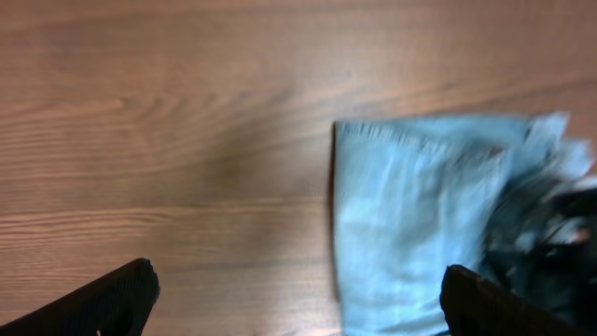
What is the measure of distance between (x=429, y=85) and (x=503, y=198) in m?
0.16

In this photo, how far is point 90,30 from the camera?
322 mm

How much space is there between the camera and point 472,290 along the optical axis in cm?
7.9

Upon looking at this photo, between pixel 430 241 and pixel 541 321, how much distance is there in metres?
0.32

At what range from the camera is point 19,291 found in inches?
13.66

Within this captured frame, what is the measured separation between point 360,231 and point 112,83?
0.32 meters

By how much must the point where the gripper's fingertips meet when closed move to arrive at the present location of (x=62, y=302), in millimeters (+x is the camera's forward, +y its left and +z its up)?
(-31, 50, 5)

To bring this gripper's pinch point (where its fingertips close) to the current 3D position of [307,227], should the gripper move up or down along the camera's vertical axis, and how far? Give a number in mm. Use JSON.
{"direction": "down", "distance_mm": 34}

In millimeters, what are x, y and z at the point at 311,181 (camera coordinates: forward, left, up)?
(348, -13, -14)

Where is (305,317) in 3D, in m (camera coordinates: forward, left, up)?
(0.365, -0.007, -0.180)

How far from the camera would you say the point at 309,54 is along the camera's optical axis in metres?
0.33

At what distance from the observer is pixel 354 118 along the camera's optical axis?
34.2 cm

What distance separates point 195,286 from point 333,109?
26.0cm

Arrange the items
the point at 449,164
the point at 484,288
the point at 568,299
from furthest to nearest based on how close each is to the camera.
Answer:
the point at 449,164 → the point at 568,299 → the point at 484,288

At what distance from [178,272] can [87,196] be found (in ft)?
0.44

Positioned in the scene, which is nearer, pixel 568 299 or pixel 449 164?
pixel 568 299

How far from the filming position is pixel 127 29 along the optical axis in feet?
1.06

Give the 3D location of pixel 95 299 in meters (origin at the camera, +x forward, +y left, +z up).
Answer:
(0.069, 0.047, -0.030)

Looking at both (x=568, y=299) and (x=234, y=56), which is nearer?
(x=568, y=299)

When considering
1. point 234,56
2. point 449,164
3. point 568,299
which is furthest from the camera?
point 449,164

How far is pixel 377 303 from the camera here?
36.4cm

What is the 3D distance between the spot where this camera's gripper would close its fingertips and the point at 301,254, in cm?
26.9

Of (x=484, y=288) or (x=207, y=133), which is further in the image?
(x=207, y=133)

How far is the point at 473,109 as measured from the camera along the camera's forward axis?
0.35m

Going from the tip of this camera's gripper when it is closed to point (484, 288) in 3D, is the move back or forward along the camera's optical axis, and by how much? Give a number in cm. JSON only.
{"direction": "back", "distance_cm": 2.0}

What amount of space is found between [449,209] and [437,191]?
0.085 feet

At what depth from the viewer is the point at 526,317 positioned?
62mm
